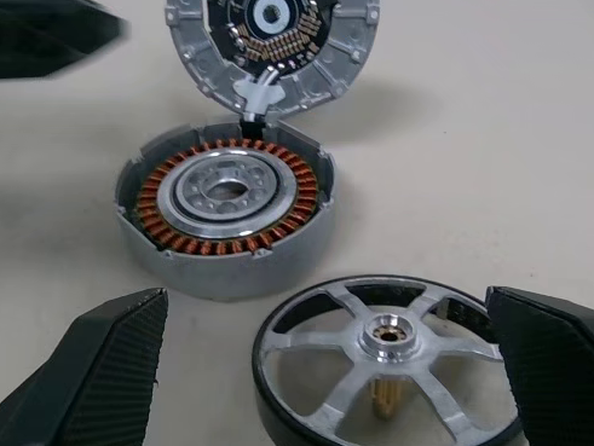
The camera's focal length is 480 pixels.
- What's the range from the camera to the spot at pixel (276,270)? In cm, please. Roughly is fine. Don't use digits.
- eighteen centimetres
- What's the range from the camera to the wheel at (388,381)? In cm, please. Roughly is fine. Don't use digits.
- fifteen centimetres
- What's the range from the camera to the spot at pixel (196,190)? In cm, please. Roughly is fine. Don't use digits.
- twenty-one centimetres
- What's the range from the camera to the spot at pixel (263,158)? In cm, please. Roughly is fine. Don't use digits.
- twenty-two centimetres
- What's the range from the camera to the spot at pixel (408,442)? In cm, please. Roughly is fine. Don't use digits.
- fifteen centimetres
- What's the range from the camera to the spot at pixel (282,110)? In cm, please. Roughly is fine. Don't use digits.
- twenty-four centimetres
- Please verify whether the lens is less than 10 centimetres from the spot at pixel (427,140). Answer yes or no.
- no
